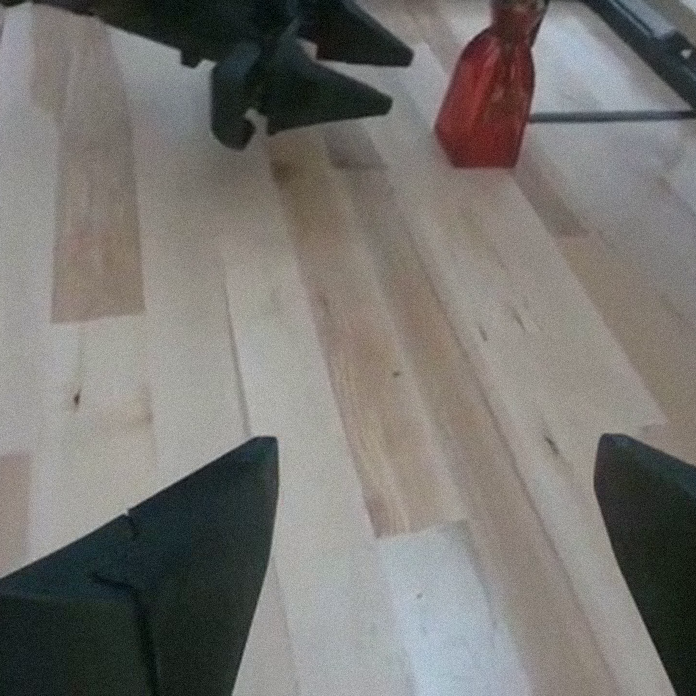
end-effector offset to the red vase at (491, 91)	right 6.5 cm, up 7.1 cm, forward 36.6 cm
